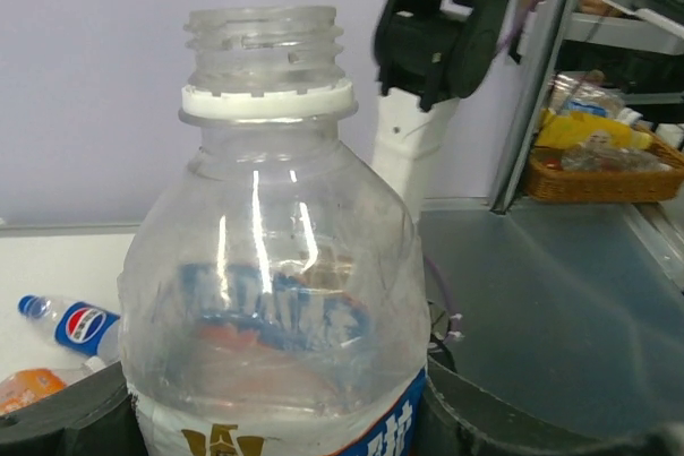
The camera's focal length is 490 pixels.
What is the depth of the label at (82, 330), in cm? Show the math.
Real size ≈ 6.0 cm
Edges: (71, 349), (96, 308)
Size in pixels = √((96 - 71)² + (349 - 308)²) = 48 px
Depth = focal length · real size / size in pixels = 490 · 6.0 / 48 = 61.2 cm
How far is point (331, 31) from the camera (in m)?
0.077
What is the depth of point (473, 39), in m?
0.387
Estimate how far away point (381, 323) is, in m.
0.086
